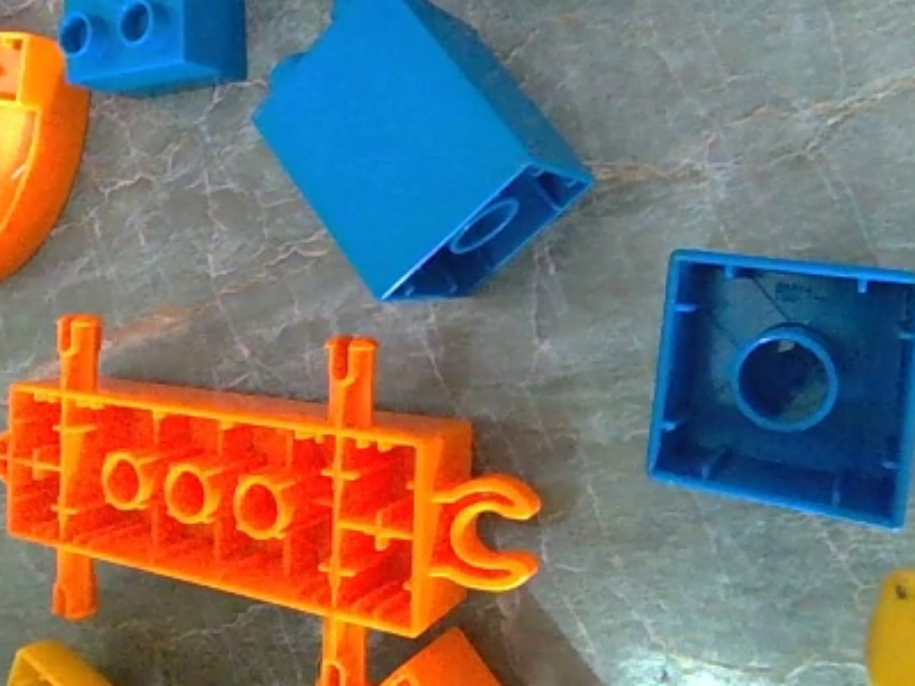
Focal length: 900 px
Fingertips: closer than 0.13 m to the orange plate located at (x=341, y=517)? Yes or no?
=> yes
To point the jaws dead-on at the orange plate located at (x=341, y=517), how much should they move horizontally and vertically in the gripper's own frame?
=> left 0.013 m / down 0.027 m
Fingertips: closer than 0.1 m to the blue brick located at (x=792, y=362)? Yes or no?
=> yes
